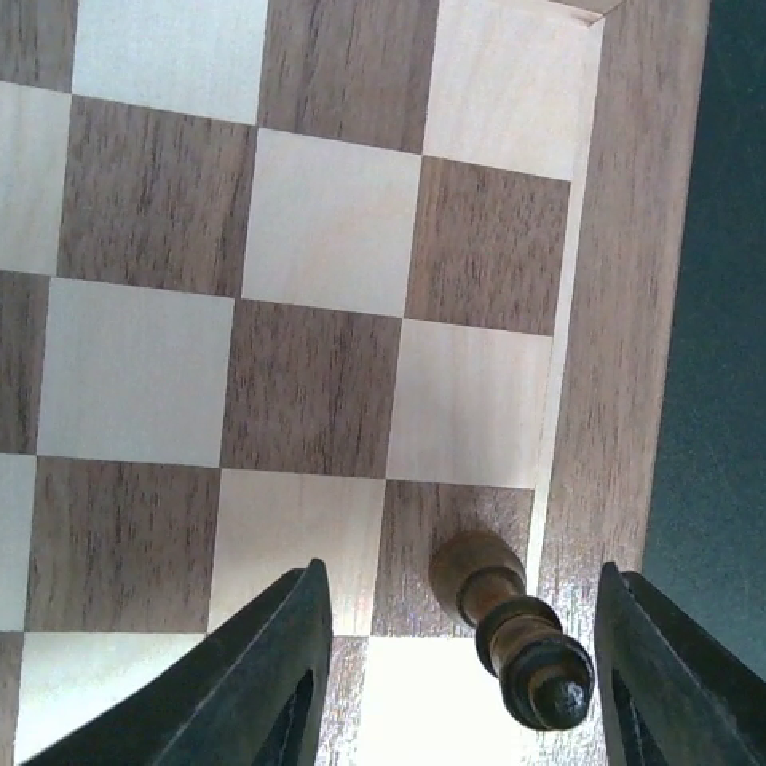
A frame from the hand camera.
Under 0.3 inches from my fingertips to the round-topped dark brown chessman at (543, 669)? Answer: no
